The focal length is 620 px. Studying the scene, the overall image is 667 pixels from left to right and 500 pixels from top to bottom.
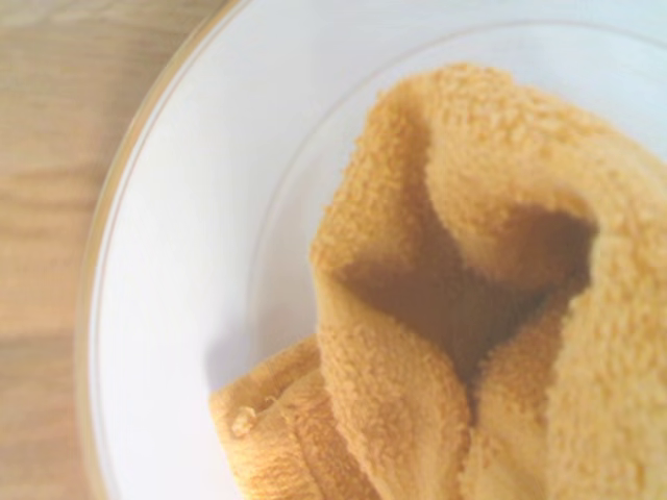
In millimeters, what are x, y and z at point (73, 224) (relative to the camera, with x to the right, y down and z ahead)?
(-83, -9, 195)

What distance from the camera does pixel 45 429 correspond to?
0.185 m

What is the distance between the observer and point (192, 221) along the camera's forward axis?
0.186 m

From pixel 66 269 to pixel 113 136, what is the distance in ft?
0.144

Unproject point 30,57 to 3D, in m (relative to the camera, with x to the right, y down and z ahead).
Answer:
(-0.101, -0.063, 0.204)

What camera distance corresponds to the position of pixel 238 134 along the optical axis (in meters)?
0.189

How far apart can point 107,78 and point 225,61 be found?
44 millimetres

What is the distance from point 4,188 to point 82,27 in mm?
58

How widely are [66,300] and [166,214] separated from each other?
42mm

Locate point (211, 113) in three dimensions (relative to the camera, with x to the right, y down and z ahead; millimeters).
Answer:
(-39, -42, 187)

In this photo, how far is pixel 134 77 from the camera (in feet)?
0.664

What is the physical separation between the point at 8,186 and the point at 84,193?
2.4 centimetres

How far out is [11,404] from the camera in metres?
0.185

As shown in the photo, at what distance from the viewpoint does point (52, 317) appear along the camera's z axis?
0.624ft

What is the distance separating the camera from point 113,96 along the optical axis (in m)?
0.201

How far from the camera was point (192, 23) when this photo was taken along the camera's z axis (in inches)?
8.11

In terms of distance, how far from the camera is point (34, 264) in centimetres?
19.2

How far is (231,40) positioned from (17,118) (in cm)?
7.5
